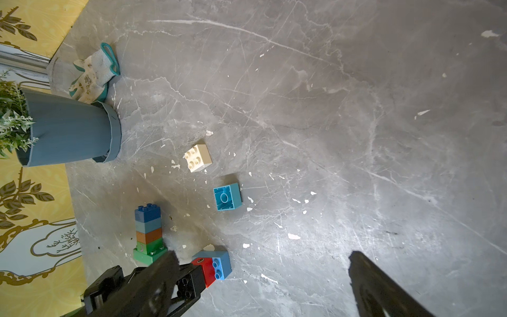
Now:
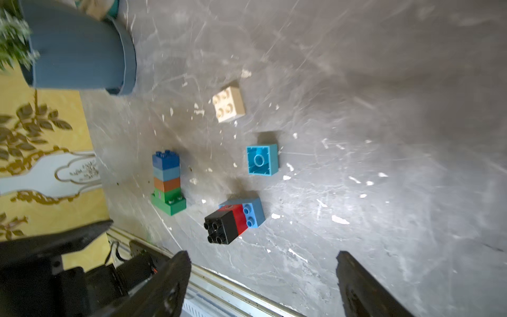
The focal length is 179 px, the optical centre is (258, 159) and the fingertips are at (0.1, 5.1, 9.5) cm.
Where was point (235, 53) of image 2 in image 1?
[200, 119]
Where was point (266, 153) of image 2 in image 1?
[228, 191]
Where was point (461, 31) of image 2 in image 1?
[330, 96]
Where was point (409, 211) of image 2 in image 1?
[336, 217]
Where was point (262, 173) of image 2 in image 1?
[228, 208]
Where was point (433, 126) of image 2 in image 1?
[333, 154]
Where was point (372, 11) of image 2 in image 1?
[282, 87]
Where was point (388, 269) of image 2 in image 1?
[335, 271]
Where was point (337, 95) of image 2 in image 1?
[272, 141]
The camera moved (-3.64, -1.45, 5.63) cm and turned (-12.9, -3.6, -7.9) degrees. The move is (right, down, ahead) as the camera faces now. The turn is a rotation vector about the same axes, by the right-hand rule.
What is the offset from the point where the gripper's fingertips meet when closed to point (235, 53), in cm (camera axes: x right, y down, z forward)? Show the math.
In image 1: (200, 119)
Lens distortion: small
Without the rotation = (200, 119) rotated by (12.9, 3.6, 7.9) degrees = (217, 67)
Disparity in x = 217 - 235 = -18 px
Pixels from centre = 217 - 258 = -41 px
Depth = (focal length * move right - pixels from centre * move ahead) / disparity = (179 * (-3.64) - (-41) * 5.63) / (-18) = (-651.56 - (-230.83)) / (-18) = -420.73 / (-18) = 23.4 cm
Right of the camera ~ -3.1 cm
Down from the camera ~ -12.9 cm
From the fingertips = (right, down, depth) - fingertips = (-3.1, -12.9, 23.4) - (0.1, 5.1, 9.5) = (-3.2, -18.0, 13.9) cm
If I closed now, would that point be between the fingertips? no
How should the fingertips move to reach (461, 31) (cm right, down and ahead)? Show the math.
In image 1: (330, 96)
Lens distortion: small
Without the rotation = (330, 96) rotated by (12.9, 3.6, 7.9) degrees = (365, 57)
Disparity in x = 365 - 461 = -96 px
Pixels from centre = 365 - 258 = 107 px
Depth = (focal length * move right - pixels from centre * move ahead) / disparity = (179 * (-3.64) - 107 * 5.63) / (-96) = (-651.56 - 602.41) / (-96) = -1253.97 / (-96) = 13.1 cm
Right of the camera ~ 14.9 cm
Down from the camera ~ -8.8 cm
From the fingertips = (right, down, depth) - fingertips = (14.9, -8.8, 13.1) - (0.1, 5.1, 9.5) = (14.8, -13.9, 3.6) cm
If I closed now, would that point be between the fingertips? no
